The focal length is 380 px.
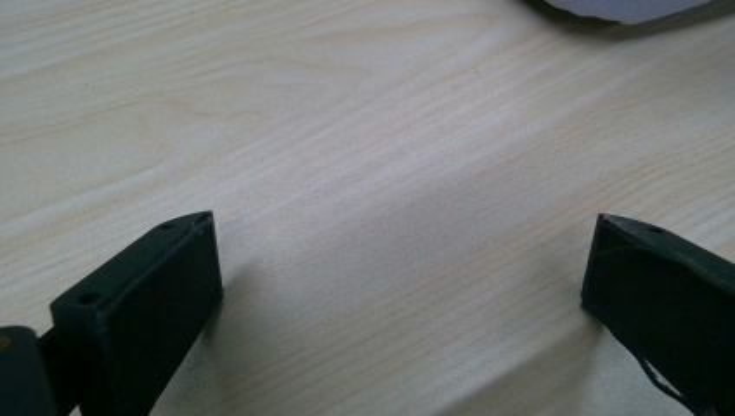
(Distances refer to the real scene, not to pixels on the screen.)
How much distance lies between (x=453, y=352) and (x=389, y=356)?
16mm

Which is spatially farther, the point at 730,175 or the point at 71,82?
the point at 71,82

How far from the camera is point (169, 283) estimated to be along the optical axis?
68 millimetres

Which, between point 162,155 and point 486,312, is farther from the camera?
point 162,155

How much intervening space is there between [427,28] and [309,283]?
10.5 centimetres

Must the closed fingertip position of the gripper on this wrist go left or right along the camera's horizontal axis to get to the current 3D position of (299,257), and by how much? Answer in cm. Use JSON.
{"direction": "left", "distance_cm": 2.9}

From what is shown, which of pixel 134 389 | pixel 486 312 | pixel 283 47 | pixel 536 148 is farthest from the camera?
pixel 283 47

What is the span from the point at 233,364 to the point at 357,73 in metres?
0.100

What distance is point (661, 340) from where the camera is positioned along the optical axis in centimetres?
6.9

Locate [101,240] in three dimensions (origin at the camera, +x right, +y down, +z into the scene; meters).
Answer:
(-0.077, 0.009, 0.107)

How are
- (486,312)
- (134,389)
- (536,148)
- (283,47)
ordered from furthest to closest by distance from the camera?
(283,47)
(536,148)
(486,312)
(134,389)

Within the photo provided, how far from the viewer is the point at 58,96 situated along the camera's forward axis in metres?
0.130

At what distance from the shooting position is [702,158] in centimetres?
11.6

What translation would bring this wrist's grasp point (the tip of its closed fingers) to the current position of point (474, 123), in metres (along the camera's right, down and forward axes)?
(0.025, -0.035, 0.010)

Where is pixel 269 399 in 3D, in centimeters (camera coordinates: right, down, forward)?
(-2.3, 4.6, 8.9)

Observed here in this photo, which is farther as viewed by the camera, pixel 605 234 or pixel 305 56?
pixel 305 56

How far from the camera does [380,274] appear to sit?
0.102 metres

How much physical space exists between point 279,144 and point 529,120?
8.2cm

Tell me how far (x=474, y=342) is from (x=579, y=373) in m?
0.026

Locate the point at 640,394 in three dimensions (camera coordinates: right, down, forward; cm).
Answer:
(6.4, 4.4, 8.8)

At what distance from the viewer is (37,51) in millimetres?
140

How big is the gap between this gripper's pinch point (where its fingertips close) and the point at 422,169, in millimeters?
21

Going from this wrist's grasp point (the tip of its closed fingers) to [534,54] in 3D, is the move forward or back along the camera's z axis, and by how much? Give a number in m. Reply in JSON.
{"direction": "forward", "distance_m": 0.023}

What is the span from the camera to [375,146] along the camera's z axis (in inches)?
4.71

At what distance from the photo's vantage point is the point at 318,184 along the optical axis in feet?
0.374

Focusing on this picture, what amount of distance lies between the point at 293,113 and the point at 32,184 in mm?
83

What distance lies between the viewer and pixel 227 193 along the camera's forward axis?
11.3 centimetres
